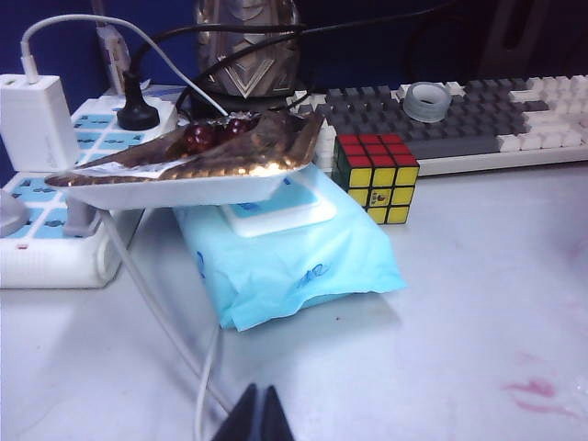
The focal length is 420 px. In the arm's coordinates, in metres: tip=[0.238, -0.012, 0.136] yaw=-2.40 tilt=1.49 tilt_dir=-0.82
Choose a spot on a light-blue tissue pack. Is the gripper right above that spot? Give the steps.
Light-blue tissue pack: pixel (260, 279)
Where the gripper would land: below the image
Gap right in the image ~ -0.016 m
Gap up in the image ~ 0.123 m
Image right, in the arm's axes = (cos(yaw), sin(yaw)) = (cos(-2.40), sin(-2.40)) = (-0.737, -0.675)
Image up, in the arm's axes = (-sin(yaw), cos(yaw)) = (0.675, -0.737)
Move = gap right * image right + gap up * image up = -0.016 * (-0.737, -0.675) + 0.123 * (0.675, -0.737) = (0.095, -0.080) m
Target = tip + move = (0.238, -0.012) + (0.095, -0.080) = (0.333, -0.092) m
Length of the move = sqrt(0.095**2 + (-0.080)**2) = 0.124 m
Lined up (within 0.02 m)? 0.124 >= 0.02, so no
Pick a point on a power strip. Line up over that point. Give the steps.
Power strip: pixel (41, 257)
Where the gripper would land: below the image
Gap right in the image ~ -0.160 m
Gap up in the image ~ 0.152 m
Image right, in the arm's axes = (cos(yaw), sin(yaw)) = (cos(-2.40), sin(-2.40)) = (-0.737, -0.675)
Image up, in the arm's axes = (-sin(yaw), cos(yaw)) = (0.675, -0.737)
Move = gap right * image right + gap up * image up = -0.160 * (-0.737, -0.675) + 0.152 * (0.675, -0.737) = (0.221, -0.004) m
Target = tip + move = (0.238, -0.012) + (0.221, -0.004) = (0.459, -0.016) m
Length of the move = sqrt(0.221**2 + (-0.004)**2) = 0.221 m
Lined up before the move (within 0.02 m)? 0.221 >= 0.02, so no
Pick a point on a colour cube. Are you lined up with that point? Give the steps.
Colour cube: pixel (374, 167)
Where the gripper would land: below the image
Gap right in the image ~ 0.061 m
Gap up in the image ~ 0.228 m
Image right, in the arm's axes = (cos(yaw), sin(yaw)) = (cos(-2.40), sin(-2.40)) = (-0.737, -0.675)
Image up, in the arm's axes = (-sin(yaw), cos(yaw)) = (0.675, -0.737)
Move = gap right * image right + gap up * image up = 0.061 * (-0.737, -0.675) + 0.228 * (0.675, -0.737) = (0.109, -0.209) m
Target = tip + move = (0.238, -0.012) + (0.109, -0.209) = (0.347, -0.221) m
Length of the move = sqrt(0.109**2 + (-0.209)**2) = 0.236 m
Lined up (within 0.02 m)? 0.236 >= 0.02, so no
